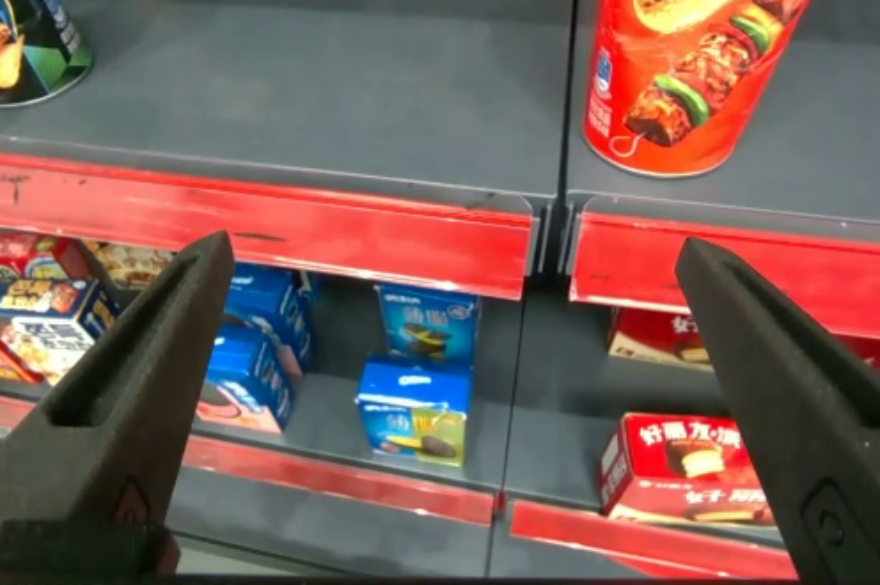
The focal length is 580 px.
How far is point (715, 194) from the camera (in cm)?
23.9
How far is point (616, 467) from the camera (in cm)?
48.4
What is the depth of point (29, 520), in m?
0.062
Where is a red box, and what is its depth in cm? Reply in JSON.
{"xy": [675, 467], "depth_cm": 44.5}
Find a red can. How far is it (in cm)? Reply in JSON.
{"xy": [701, 7], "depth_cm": 19.1}
